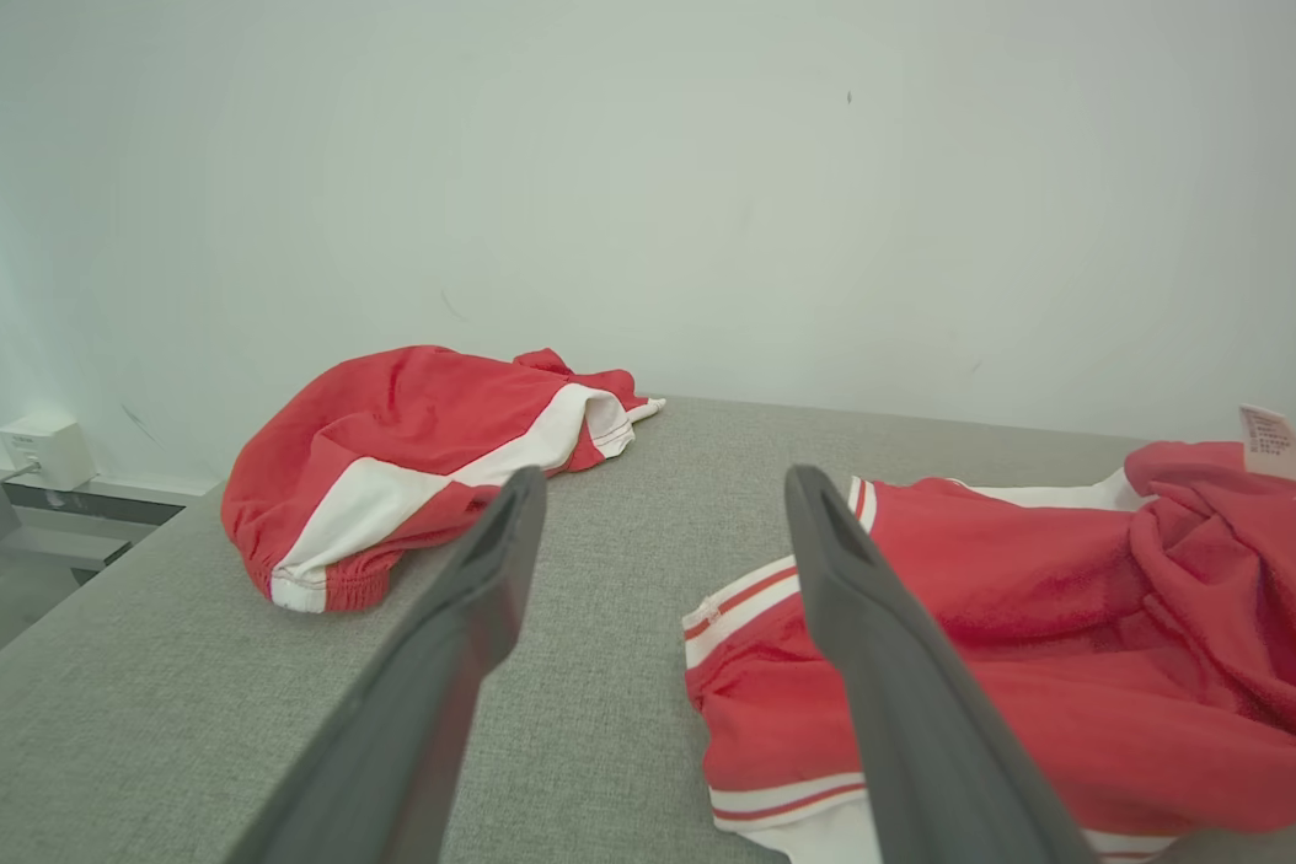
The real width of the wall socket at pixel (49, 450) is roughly 9.8 cm.
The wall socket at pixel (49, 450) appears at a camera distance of 75.5 cm.
